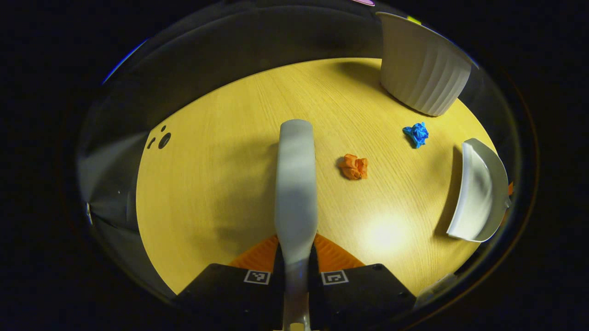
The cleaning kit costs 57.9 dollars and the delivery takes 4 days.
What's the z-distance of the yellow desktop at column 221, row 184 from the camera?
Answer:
19.8 cm
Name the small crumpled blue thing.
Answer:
A crumpled blue scrap
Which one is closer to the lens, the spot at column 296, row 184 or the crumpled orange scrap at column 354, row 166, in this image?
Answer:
the spot at column 296, row 184
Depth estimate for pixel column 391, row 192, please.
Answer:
16.0 cm
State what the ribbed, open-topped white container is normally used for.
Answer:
Holding things
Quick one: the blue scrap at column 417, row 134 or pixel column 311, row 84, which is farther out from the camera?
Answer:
pixel column 311, row 84
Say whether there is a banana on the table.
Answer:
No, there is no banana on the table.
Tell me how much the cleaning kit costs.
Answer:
The cleaning kit costs 57.9 dollars.
